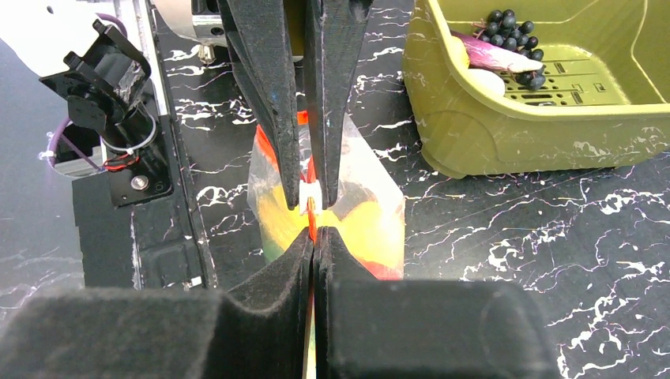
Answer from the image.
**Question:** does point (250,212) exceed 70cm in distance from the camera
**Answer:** No.

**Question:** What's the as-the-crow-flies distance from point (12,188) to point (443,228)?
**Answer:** 52.7cm.

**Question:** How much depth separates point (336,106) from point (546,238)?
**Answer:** 30.7cm.

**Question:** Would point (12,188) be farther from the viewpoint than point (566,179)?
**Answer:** No.

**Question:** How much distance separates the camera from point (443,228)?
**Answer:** 42.9cm.

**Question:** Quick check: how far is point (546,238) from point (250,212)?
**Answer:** 37.4cm.

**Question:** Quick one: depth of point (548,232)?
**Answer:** 43.9cm.

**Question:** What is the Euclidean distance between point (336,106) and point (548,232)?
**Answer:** 42.4cm.

